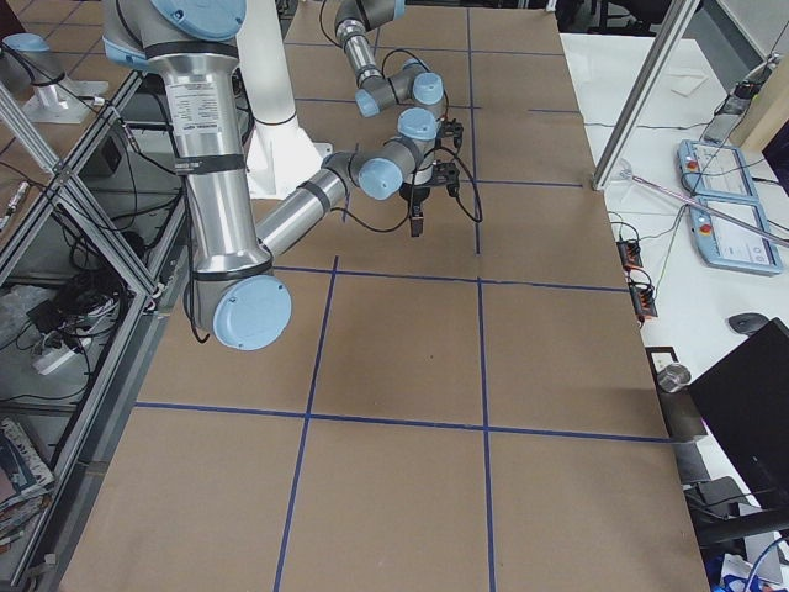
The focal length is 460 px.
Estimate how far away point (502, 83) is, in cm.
178.9
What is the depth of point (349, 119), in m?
1.650
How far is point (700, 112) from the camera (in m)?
1.857
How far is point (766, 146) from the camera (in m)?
1.733
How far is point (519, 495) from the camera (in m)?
0.930
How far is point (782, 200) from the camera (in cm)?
157.0
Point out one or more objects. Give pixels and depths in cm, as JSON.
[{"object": "black monitor", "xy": [741, 405], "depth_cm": 86.0}, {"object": "black computer mouse", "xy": [748, 323], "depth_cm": 125.6}, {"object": "white power strip", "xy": [49, 361], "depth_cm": 187.0}, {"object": "aluminium frame post", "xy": [678, 19], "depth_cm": 101.5}, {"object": "metal cup", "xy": [671, 378], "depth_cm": 108.6}]
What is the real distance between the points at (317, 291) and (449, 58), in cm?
125.0
